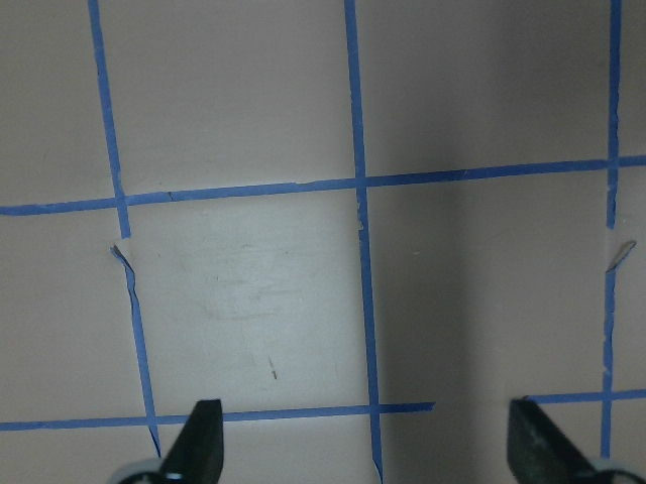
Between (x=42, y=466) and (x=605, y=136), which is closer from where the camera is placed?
(x=605, y=136)

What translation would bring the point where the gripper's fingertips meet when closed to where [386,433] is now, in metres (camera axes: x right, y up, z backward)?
(0.052, -0.146, -0.343)

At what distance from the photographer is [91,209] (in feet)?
1.56

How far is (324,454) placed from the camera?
510mm

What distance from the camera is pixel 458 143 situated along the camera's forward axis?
451 millimetres

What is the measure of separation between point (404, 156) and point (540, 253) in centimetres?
16.7

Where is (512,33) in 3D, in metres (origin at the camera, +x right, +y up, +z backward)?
(0.173, 0.195, -0.433)

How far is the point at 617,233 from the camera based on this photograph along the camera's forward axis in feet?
1.51

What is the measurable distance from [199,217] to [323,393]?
0.742 ft

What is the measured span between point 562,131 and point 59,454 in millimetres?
631

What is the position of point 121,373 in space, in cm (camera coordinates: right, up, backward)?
(-22.0, -14.0, -50.3)

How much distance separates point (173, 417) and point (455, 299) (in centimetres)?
32.8

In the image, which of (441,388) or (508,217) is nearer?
(508,217)

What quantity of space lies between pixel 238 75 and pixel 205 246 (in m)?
0.17

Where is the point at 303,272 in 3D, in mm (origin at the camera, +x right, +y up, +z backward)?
(-23, -30, -478)

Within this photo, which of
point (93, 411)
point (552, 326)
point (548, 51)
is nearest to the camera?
point (548, 51)

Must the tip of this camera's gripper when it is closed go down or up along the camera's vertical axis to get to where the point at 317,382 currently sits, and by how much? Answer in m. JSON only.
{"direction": "down", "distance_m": 0.090}

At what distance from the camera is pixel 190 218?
473 mm

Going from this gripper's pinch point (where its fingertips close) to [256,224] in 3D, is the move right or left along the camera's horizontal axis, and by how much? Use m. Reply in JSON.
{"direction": "left", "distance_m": 0.082}

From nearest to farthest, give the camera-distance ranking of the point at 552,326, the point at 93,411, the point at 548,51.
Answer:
the point at 548,51, the point at 552,326, the point at 93,411

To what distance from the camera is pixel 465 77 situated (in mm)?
441

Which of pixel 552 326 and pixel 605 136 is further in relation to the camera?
pixel 552 326

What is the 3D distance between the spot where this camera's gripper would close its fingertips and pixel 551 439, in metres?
0.06

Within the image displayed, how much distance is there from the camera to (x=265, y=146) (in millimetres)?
458

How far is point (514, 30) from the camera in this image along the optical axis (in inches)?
17.02

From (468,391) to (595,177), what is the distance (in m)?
0.25

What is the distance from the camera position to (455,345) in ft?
1.59
